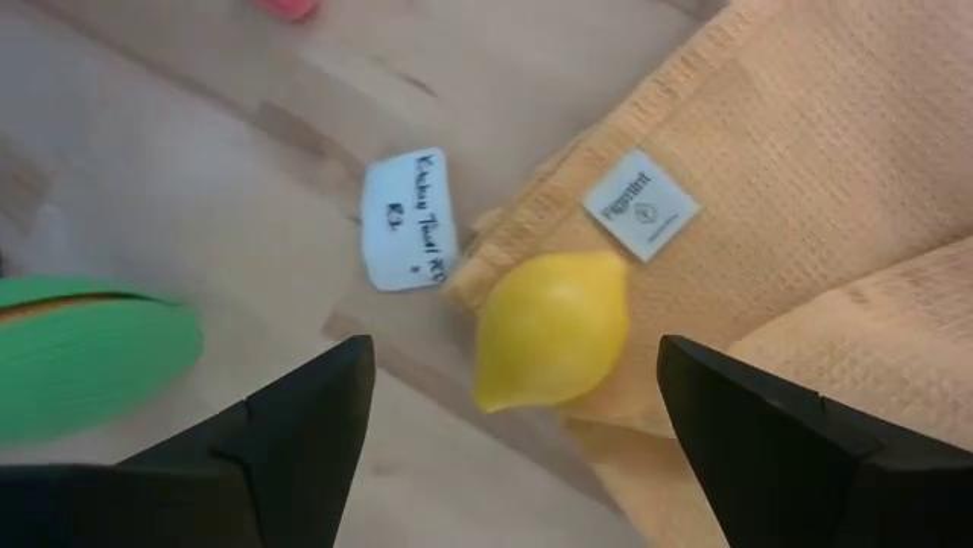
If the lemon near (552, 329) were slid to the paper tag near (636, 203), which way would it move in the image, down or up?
up

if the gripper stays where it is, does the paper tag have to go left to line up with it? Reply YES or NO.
YES

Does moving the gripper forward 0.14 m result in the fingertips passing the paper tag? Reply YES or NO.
YES

